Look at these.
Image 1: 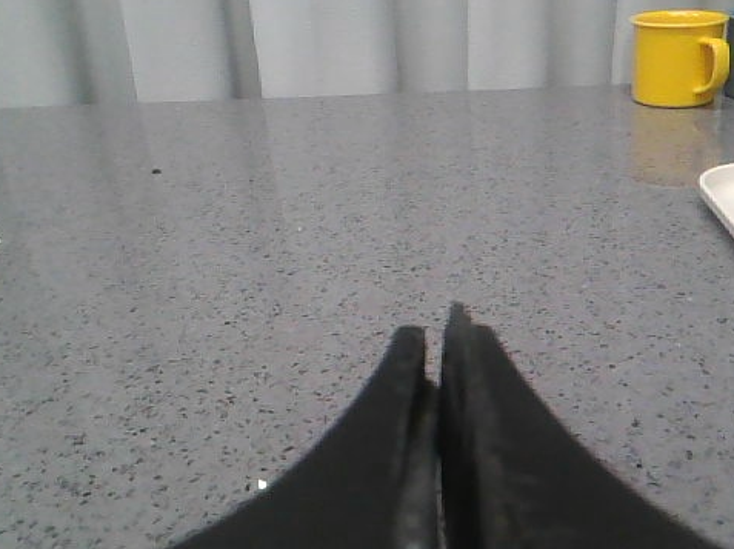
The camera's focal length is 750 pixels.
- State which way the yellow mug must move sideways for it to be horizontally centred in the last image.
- left
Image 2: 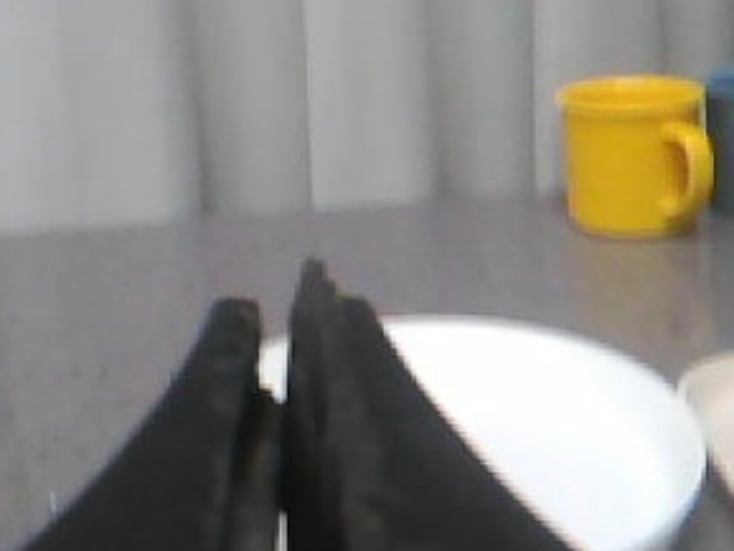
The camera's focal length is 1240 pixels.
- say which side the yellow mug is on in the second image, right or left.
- right
